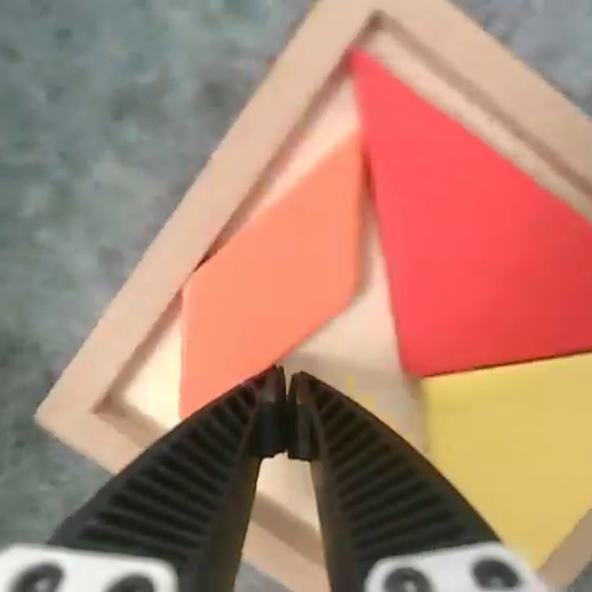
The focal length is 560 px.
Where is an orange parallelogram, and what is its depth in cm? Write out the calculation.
Position in the image: (273, 290)
Opposite edges: (234, 233), (317, 327)
Size in pixels = √((317 - 234)² + (327 - 233)²) = 125 px
Physical size ≈ 2.8 cm
Depth = focal length × physical size / size in pixels = 560 × 2.8 / 125 = 12.5 cm
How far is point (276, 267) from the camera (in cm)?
12.3
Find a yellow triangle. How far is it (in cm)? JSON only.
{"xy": [538, 432], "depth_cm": 12.4}
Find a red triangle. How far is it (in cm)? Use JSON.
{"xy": [489, 259], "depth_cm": 11.9}
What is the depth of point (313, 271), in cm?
12.3
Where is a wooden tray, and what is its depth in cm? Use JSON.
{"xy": [207, 233], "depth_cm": 12.1}
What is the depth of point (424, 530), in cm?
8.2
